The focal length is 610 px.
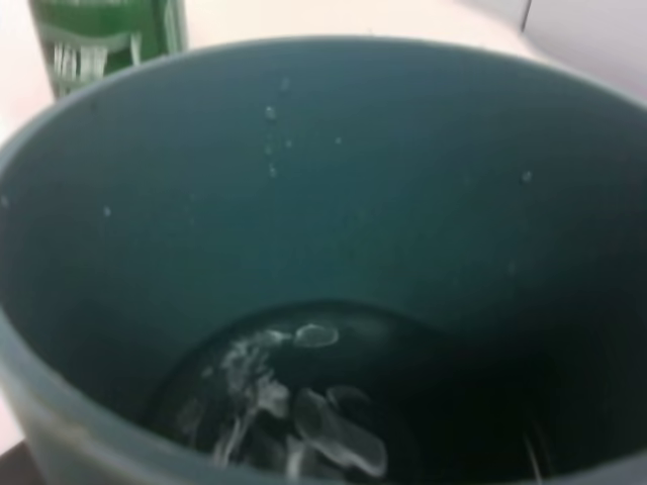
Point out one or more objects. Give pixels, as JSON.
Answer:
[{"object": "bottle", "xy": [102, 34]}]

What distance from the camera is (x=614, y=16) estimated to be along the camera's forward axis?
0.495 meters

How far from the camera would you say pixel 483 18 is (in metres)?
0.600

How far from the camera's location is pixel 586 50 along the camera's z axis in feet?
1.707

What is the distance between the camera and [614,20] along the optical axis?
19.53 inches

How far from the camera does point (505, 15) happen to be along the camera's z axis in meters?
0.577
